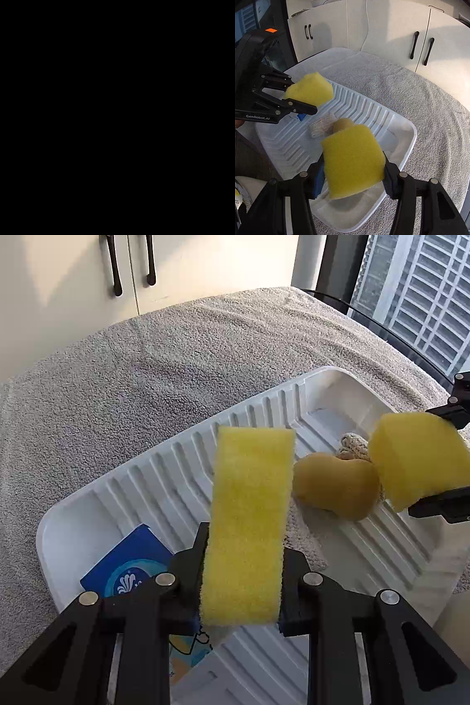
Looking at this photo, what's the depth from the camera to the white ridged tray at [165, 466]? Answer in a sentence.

Seen from the camera, the white ridged tray at [165, 466] lies at a depth of 6.1 in.

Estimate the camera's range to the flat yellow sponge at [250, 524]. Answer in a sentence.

The camera is separated from the flat yellow sponge at [250, 524] by 3.0 in.

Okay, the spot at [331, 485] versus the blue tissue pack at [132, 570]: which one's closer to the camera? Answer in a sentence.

When the spot at [331, 485] and the blue tissue pack at [132, 570] are compared by distance to the camera, the closer is the blue tissue pack at [132, 570].

